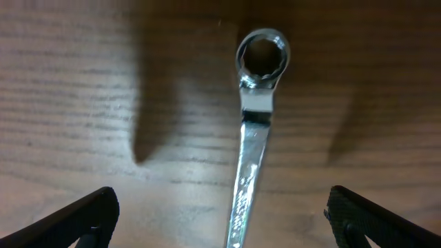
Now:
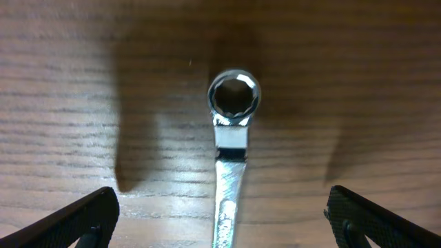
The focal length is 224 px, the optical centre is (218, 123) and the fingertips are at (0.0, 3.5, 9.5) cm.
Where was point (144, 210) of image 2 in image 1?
[165, 175]
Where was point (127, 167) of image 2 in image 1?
[151, 131]
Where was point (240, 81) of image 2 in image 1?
[269, 41]
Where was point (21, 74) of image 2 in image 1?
[53, 33]
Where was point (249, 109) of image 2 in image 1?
[276, 71]
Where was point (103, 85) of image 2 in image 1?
[132, 46]
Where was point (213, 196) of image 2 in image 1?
[233, 162]
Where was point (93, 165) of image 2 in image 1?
[118, 128]
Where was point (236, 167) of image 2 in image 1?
[261, 130]
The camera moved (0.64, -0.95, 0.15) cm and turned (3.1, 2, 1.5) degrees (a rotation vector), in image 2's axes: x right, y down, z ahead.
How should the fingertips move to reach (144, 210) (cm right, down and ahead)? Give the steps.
In image 1: (165, 175)
Lens distortion: small
Corrected for the turn = (165, 175) rotated by (-3.1, -2, -1.5) degrees = (157, 190)
Shift in y = 190 − 210 = -20 px
Pixels from centre = 190 − 123 = 67 px
Depth = (focal length × move down − pixels from centre × move ahead) / shift = (224 × (-0.95) − 67 × 0.15) / (-20) = (-212.8 − 10.05) / (-20) = -222.85 / (-20) = 11.1 cm
Right of the camera = (x − centre x) × depth / focal length = (144 − 218) × 11.1 / 224 = -3.7 cm
Down from the camera = (y − centre y) × depth / focal length = (210 − 123) × 11.1 / 224 = 4.3 cm
From the fingertips = (right, down, depth) − fingertips = (-3.7, 4.3, 11.1) − (0.0, 3.5, 9.5) = (-3.7, 0.8, 1.6) cm
If I closed now, would that point be between the fingertips? maybe
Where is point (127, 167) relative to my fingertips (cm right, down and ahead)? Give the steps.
In image 1: (151, 131)
Lens distortion: small
Corrected for the turn = (151, 131) rotated by (-3.1, -2, -1.5) degrees = (143, 145)
Shift in y = 145 − 167 = -22 px
Pixels from centre = 145 − 123 = 22 px
Depth = (focal length × move down − pixels from centre × move ahead) / shift = (224 × (-0.95) − 22 × 0.15) / (-22) = (-212.8 − 3.3) / (-22) = -216.1 / (-22) = 9.8 cm
Right of the camera = (x − centre x) × depth / focal length = (127 − 218) × 9.8 / 224 = -4.0 cm
Down from the camera = (y − centre y) × depth / focal length = (167 − 123) × 9.8 / 224 = 1.9 cm
From the fingertips = (right, down, depth) − fingertips = (-4.0, 1.9, 9.8) − (0.0, 3.5, 9.5) = (-4.0, -1.6, 0.3) cm
If I closed now, would that point be between the fingertips? maybe
